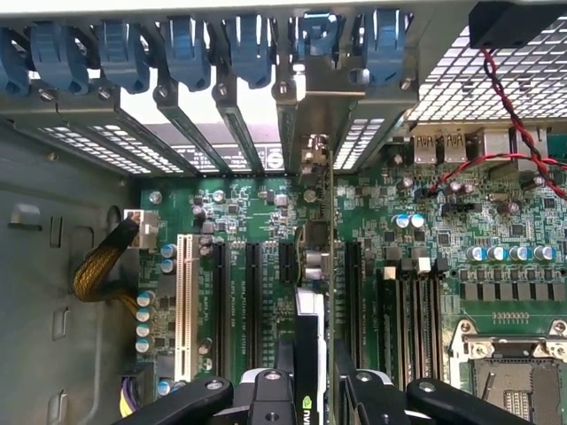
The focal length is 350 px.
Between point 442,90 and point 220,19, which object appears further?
point 442,90

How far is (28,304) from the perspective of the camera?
0.143 m

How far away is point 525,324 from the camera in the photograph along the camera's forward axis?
0.689 feet

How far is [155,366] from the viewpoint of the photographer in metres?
0.214

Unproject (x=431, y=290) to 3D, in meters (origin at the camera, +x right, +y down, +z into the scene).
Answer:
(0.091, 0.045, 0.211)

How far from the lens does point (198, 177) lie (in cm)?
22.8

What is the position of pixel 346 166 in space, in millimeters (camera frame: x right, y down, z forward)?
(38, -29, 207)

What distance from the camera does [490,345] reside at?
0.207 metres

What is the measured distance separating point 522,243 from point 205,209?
0.201 m

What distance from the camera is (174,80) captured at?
11.8cm

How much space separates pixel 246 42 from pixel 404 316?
177 mm

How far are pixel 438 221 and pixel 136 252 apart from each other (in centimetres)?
19.2

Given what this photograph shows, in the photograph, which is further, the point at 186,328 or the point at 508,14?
the point at 186,328

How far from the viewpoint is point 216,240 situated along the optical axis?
0.223 metres

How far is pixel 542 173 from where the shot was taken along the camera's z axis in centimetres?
11.8

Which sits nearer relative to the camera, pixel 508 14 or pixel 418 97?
pixel 508 14

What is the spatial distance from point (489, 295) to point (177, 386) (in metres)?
0.197

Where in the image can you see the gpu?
(307,341)
